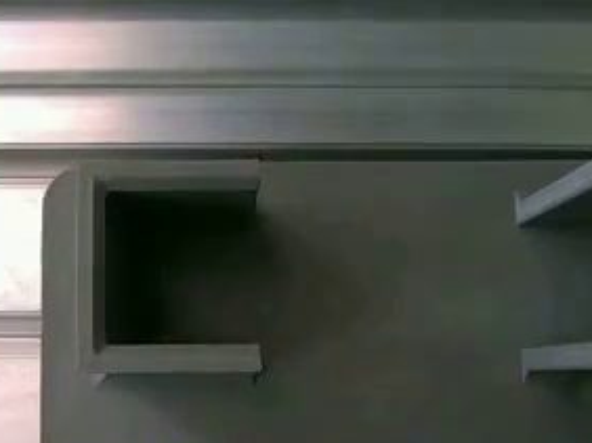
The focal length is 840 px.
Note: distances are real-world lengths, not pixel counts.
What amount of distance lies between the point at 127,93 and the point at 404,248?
0.245ft

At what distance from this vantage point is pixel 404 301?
0.626 ft

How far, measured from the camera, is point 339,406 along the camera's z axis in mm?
185

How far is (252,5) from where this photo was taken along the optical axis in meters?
0.21

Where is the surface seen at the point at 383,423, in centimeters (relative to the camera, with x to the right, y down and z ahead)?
(1.9, 4.5, 18.5)

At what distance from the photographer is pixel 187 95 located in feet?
0.66

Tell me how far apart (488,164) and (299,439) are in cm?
7.6

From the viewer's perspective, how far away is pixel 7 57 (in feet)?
0.65

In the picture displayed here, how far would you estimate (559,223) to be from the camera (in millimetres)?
191

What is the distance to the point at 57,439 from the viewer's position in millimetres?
178

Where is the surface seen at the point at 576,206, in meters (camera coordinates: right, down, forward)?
(0.056, -0.003, 0.176)

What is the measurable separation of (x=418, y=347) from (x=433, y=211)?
31 mm

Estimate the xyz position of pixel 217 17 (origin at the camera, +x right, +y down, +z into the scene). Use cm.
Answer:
(-1.9, -4.9, 20.7)

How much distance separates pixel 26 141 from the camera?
0.642ft

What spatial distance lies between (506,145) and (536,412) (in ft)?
0.20

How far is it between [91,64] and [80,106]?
0.035 ft

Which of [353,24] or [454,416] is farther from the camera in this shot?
[353,24]

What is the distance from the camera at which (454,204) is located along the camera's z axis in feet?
0.64

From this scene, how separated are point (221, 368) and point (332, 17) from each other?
10.0 centimetres

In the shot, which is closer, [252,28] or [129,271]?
[129,271]

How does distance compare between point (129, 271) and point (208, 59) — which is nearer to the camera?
point (129, 271)
